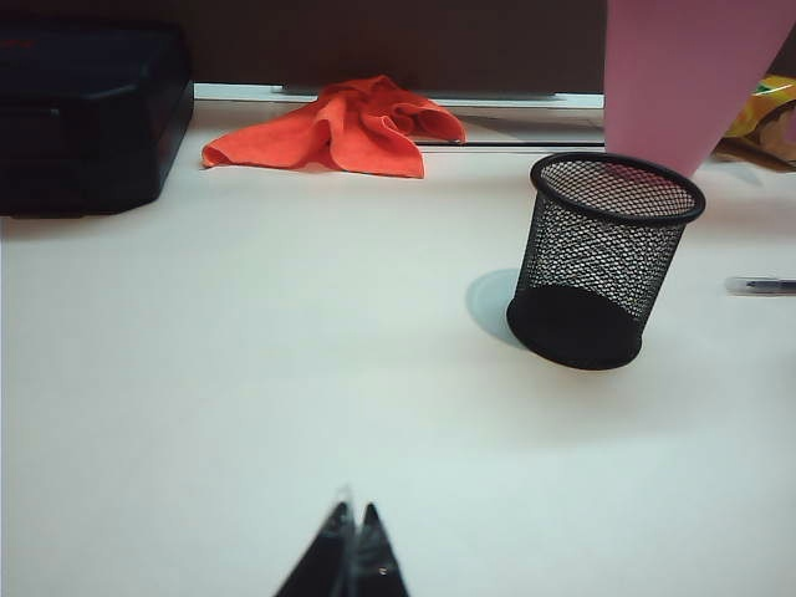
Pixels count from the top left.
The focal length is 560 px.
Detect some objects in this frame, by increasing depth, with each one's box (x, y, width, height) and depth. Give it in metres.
black plastic box: [0, 21, 193, 195], 0.392 m
pen: [725, 277, 71, 19], 0.415 m
orange cloth: [203, 76, 262, 102], 0.584 m
yellow snack bag: [724, 76, 72, 89], 0.640 m

